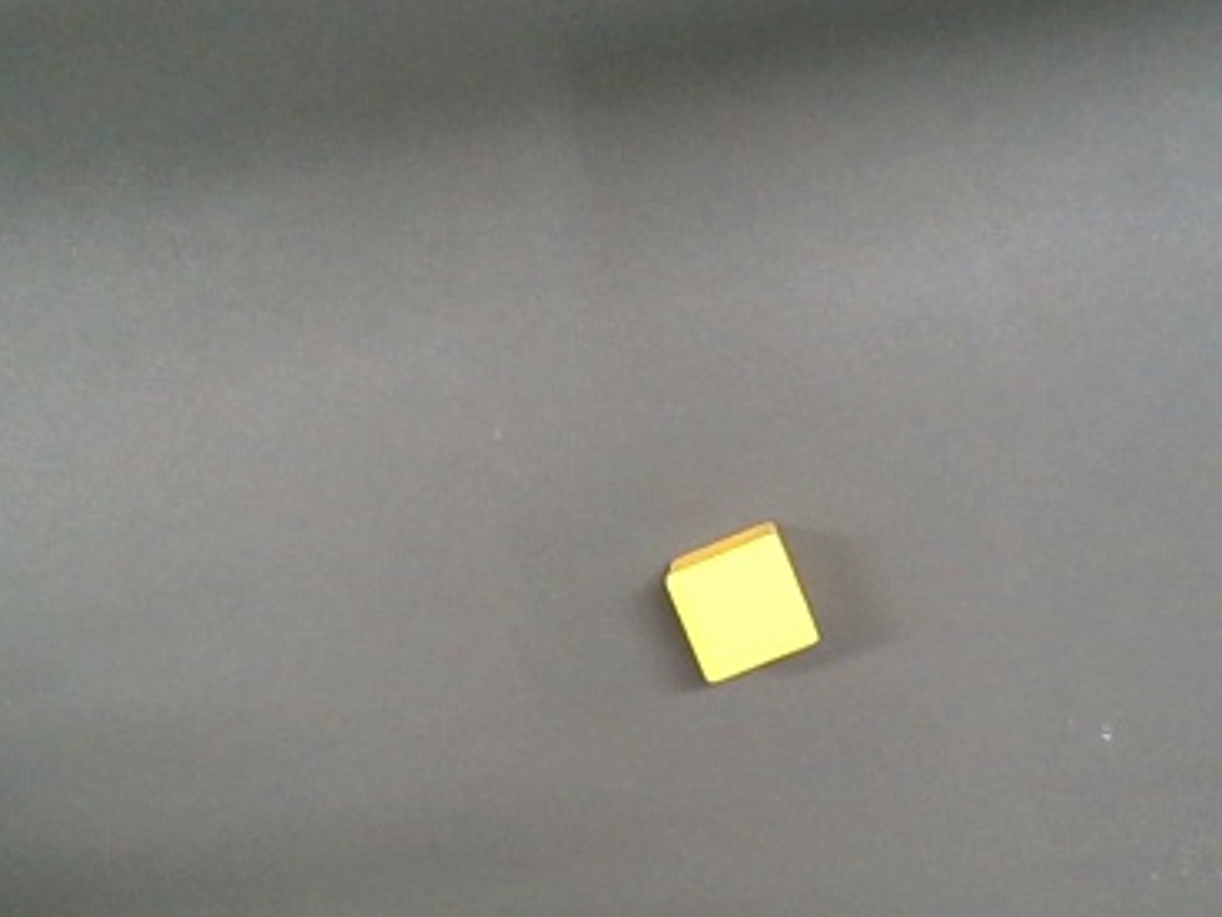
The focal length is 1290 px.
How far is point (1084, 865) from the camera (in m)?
0.599
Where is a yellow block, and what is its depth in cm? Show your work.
Pixel: (738, 603)
Opposite edges: (716, 542), (764, 662)
Size in pixels = sqrt((764 - 716)^2 + (662 - 542)^2) = 129 px
True size: about 5.4 cm
Depth = focal length * true size / size in pixels = 1290 * 5.4 / 129 = 54.0 cm
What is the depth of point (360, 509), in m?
0.594
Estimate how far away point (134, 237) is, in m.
0.582
